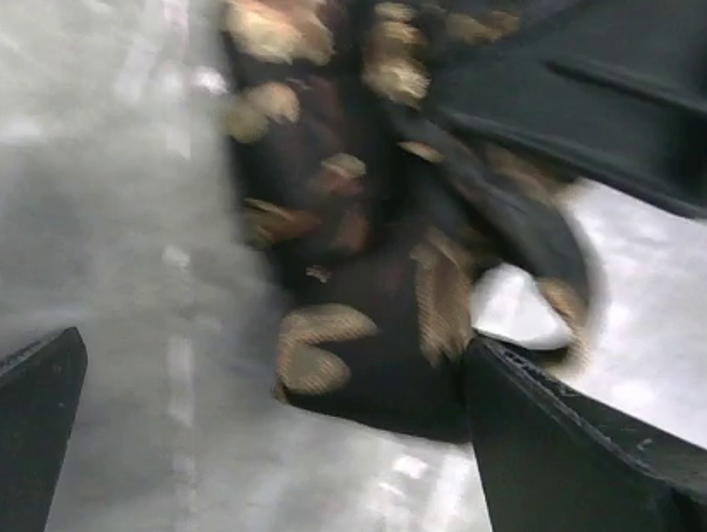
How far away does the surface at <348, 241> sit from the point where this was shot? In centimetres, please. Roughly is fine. 16
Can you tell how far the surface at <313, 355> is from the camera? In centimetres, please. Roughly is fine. 16
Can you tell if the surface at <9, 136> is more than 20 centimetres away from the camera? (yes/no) no
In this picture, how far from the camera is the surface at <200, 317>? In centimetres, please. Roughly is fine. 17
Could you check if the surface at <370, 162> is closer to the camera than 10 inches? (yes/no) yes
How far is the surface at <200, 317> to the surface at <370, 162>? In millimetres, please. 58
